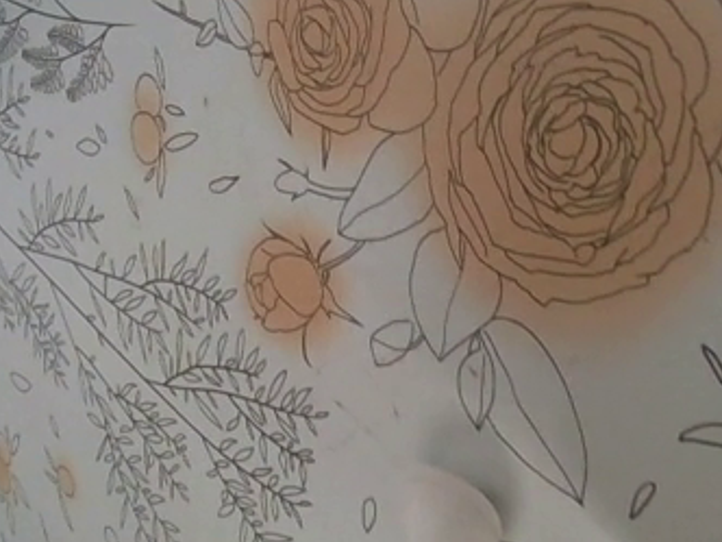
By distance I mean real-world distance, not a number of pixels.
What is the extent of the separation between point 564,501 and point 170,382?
0.091m

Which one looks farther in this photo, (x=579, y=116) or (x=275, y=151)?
(x=275, y=151)

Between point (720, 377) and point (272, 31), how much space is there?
8.4cm

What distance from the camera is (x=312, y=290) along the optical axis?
0.138 meters

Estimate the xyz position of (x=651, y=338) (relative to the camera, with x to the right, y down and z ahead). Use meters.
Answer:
(0.033, 0.008, 0.097)

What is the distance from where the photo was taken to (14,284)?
8.53 inches

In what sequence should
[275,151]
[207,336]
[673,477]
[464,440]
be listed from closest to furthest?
[673,477], [464,440], [275,151], [207,336]

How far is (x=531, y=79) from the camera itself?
10.5 centimetres

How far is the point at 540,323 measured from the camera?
4.24 inches

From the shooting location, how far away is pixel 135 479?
0.188 m

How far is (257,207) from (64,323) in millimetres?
80

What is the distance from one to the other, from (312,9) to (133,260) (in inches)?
2.71

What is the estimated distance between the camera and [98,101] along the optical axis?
0.576 feet

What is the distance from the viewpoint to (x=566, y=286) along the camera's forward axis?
10.4 centimetres

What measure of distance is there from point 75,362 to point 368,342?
3.86 inches

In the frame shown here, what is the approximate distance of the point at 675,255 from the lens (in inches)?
3.71

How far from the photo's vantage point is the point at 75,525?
0.703 feet

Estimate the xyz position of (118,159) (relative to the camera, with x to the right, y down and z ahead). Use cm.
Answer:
(-4.8, -2.2, 17.3)

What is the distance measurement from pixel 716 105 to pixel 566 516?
2.09 inches

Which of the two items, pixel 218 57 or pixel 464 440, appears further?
pixel 218 57

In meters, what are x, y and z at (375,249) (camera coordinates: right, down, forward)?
(0.002, -0.003, 0.126)

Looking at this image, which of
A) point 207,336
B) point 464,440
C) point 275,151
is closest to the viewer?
point 464,440
